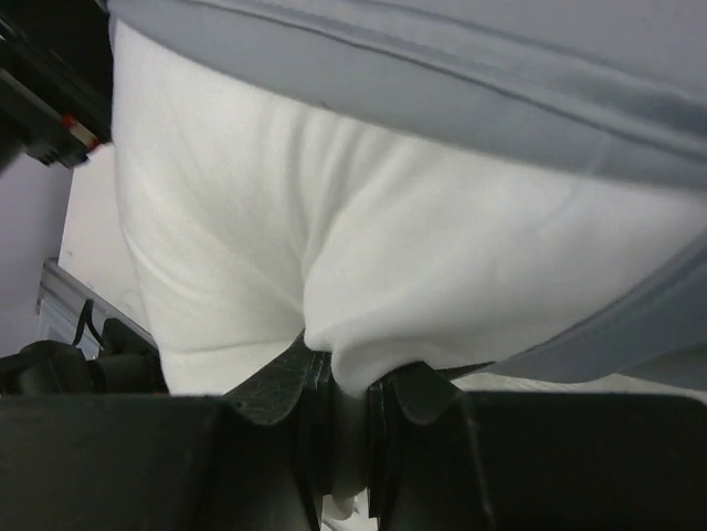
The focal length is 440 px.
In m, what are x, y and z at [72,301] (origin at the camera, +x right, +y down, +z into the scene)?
(-0.397, 0.053, 0.613)

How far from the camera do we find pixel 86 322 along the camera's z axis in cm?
57.4

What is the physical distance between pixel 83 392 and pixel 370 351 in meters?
0.424

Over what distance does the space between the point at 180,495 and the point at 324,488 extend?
7.1cm

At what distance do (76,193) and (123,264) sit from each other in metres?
0.155

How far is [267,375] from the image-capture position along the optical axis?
0.090m

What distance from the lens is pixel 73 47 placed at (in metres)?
0.191

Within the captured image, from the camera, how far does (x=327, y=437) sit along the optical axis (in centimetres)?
9.2

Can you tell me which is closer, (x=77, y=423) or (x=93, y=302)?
(x=77, y=423)

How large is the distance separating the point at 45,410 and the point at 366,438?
0.074 m

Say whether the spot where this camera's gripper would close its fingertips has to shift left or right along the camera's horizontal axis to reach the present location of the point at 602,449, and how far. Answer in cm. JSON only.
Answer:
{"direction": "right", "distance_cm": 2.1}

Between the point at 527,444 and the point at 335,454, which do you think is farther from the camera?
the point at 335,454

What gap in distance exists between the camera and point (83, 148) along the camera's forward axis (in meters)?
0.213

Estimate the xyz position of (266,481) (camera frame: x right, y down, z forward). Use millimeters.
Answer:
(-10, 25, 50)

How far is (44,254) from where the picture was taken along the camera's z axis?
0.642 meters

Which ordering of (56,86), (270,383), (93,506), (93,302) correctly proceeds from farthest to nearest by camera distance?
(93,302) → (56,86) → (270,383) → (93,506)

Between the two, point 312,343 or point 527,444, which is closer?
point 527,444

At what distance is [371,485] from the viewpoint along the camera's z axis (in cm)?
10.1

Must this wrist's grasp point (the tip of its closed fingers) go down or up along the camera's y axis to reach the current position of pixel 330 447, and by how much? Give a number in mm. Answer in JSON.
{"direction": "down", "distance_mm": 21}

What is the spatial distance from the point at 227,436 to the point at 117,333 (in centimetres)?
57.8

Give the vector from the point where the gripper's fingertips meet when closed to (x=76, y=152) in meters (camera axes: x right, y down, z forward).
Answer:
(-0.134, -0.074, 0.065)

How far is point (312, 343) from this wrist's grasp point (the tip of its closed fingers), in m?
0.051

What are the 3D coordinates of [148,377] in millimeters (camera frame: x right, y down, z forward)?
(-226, 126, 481)

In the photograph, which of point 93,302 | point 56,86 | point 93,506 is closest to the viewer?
point 93,506

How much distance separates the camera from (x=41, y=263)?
2.108ft

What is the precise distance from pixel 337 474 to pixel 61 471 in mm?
74

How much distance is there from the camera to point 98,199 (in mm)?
576
